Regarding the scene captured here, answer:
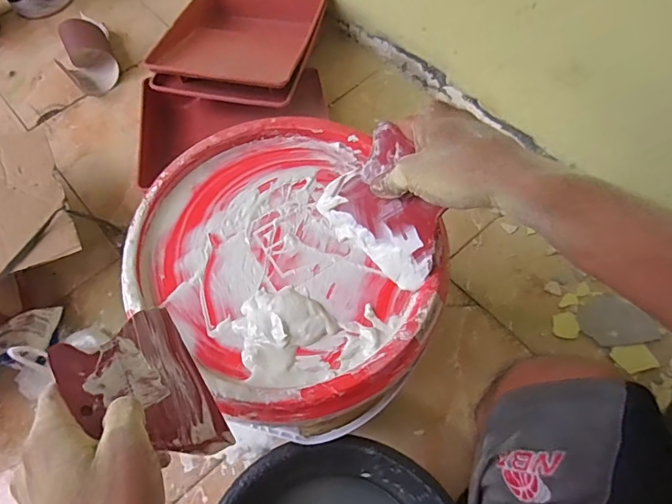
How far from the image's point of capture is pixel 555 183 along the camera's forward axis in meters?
0.326

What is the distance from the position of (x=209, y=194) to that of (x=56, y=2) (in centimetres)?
101.9

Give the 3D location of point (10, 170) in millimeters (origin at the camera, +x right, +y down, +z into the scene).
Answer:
(-553, -138, 783)

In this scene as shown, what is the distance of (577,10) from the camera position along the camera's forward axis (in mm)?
700

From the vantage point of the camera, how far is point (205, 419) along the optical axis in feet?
1.206

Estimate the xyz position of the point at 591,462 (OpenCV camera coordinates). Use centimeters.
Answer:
(16.9, 14.0, 34.0)

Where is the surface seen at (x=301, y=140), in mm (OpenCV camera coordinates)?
(-38, -121, 532)

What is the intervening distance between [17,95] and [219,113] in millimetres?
496

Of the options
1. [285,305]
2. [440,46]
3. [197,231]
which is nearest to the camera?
[285,305]

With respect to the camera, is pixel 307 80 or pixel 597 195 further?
pixel 307 80

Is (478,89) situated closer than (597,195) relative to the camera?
No

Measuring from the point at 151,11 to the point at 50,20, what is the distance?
0.798 feet

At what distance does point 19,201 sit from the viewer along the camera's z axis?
0.758 meters

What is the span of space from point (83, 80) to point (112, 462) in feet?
3.401

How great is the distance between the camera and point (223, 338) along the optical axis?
435 millimetres

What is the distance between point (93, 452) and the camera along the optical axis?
0.265 m

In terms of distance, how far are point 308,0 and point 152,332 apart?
3.036ft

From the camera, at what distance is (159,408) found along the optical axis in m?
0.346

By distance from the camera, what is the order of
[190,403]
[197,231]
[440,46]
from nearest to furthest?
[190,403] → [197,231] → [440,46]

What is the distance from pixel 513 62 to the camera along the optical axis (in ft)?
2.691

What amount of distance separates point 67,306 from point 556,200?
2.626 feet

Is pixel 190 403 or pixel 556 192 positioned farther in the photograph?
pixel 190 403

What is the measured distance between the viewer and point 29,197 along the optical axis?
30.09 inches
